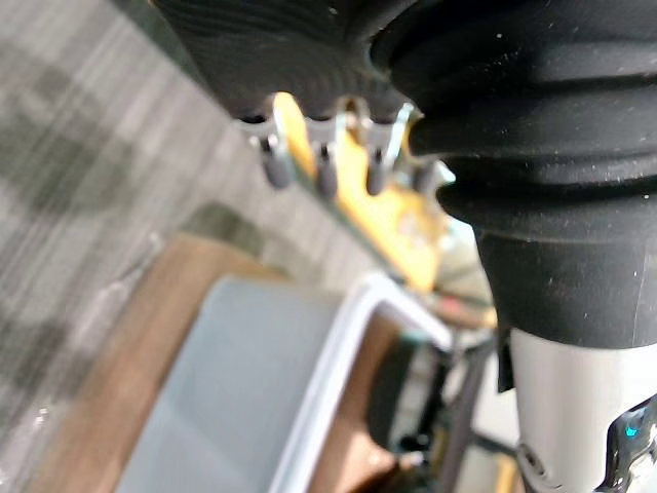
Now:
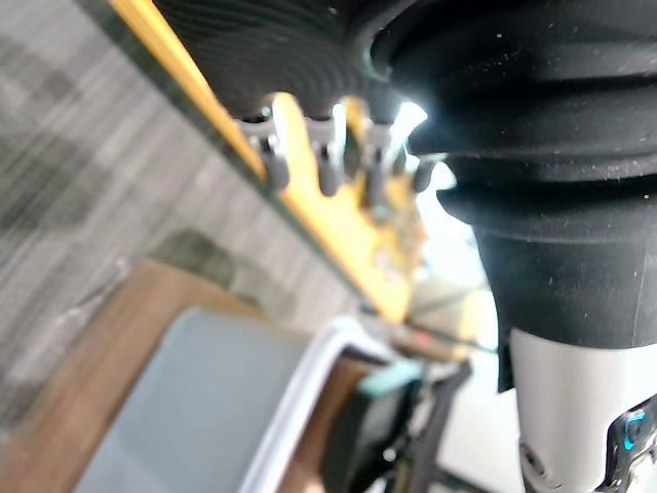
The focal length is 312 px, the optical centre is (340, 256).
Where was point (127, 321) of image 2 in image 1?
[166, 292]
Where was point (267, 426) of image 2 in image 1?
[308, 381]
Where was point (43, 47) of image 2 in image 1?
[54, 20]
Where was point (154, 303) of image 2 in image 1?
[189, 273]
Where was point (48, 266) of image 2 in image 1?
[86, 243]
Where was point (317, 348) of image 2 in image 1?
[353, 304]
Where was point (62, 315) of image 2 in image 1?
[105, 289]
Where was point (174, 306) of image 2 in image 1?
[207, 275]
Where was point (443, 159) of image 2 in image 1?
on the gripper
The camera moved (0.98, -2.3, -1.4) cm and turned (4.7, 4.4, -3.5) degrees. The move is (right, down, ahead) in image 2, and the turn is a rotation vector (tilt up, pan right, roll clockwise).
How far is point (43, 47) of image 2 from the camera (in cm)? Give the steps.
Match in image 1: (54, 20)
Lens distortion: too large to triangulate
Estimated depth ~ 43.5 cm
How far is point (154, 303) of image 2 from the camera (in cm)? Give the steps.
Match in image 1: (189, 273)
Lens distortion: small
Without the rotation = (189, 273) rotated by (-4.7, -4.4, 3.5) degrees = (155, 290)
Parallax in y = 290 - 303 = -13 px
Pixels from centre = 290 - 256 = 34 px
Depth = (focal length * move down - pixels from centre * move ahead) / parallax = (312 * (-2.3) - 34 * (-1.4)) / (-13) = (-717.6 - (-47.6)) / (-13) = -670 / (-13) = 51.5 cm
